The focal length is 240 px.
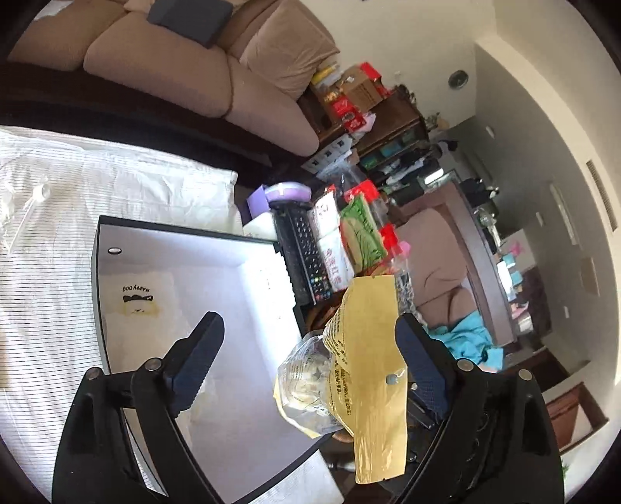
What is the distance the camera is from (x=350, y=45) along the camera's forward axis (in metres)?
1.359

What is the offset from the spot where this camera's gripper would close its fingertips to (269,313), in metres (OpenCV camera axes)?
(-0.066, 0.076, 0.274)

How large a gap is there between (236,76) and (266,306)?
1.036m

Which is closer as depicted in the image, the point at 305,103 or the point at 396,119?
the point at 305,103

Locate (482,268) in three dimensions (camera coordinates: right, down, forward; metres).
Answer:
(1.395, 0.147, 1.552)

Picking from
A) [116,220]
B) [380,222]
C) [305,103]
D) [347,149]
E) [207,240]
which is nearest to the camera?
[116,220]

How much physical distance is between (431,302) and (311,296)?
4.805 feet

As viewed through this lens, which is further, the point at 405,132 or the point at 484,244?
the point at 405,132

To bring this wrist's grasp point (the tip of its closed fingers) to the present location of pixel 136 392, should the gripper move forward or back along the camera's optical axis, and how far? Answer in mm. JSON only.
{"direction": "back", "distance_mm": 81}

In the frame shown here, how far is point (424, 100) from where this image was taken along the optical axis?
220.4 cm

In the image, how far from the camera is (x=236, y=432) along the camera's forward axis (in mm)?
283

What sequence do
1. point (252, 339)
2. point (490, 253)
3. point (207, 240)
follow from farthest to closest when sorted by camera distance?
point (490, 253), point (252, 339), point (207, 240)

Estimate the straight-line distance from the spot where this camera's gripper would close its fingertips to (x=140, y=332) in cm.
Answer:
26.3

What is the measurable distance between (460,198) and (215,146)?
180.8 cm

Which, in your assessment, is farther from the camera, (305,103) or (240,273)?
(305,103)

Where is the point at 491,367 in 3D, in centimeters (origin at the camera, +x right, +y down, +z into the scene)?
(116.0, 74.5, 104.2)

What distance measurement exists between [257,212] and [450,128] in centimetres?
376.8

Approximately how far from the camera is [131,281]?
263 millimetres

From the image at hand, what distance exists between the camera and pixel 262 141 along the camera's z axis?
1.061m

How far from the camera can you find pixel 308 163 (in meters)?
1.905

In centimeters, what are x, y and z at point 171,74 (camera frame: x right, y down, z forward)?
(-45.4, -58.3, 54.0)

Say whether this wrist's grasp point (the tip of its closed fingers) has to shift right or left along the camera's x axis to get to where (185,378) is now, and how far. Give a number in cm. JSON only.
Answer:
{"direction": "left", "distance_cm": 4.3}

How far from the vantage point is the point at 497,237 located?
5.211 ft

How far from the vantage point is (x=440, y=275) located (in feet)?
4.959

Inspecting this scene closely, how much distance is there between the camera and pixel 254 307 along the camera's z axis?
425mm

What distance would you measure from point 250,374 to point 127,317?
0.733 feet

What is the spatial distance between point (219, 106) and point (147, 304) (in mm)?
802
